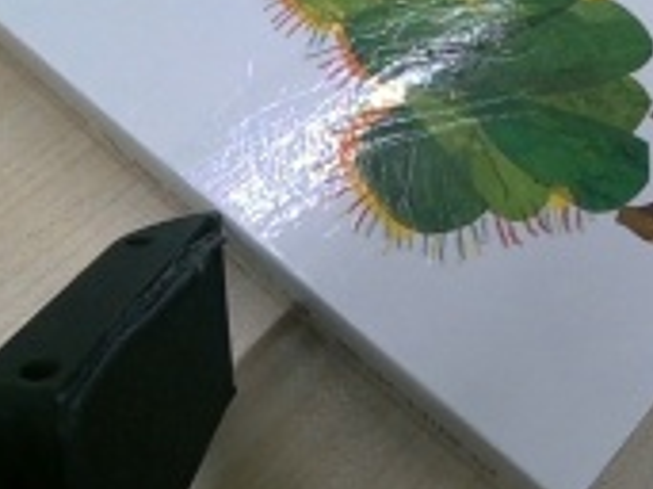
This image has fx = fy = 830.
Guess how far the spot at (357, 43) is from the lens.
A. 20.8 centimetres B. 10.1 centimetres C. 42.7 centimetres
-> B.
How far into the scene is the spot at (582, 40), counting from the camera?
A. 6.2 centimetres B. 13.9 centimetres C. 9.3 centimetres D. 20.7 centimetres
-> C.
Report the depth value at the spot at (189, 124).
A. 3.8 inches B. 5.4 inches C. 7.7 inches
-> A.
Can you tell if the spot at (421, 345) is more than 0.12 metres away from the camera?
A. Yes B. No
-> B.
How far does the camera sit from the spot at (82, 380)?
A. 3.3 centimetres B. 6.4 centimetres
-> B.
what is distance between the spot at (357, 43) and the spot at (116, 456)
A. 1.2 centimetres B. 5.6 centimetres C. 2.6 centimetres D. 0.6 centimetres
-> B.
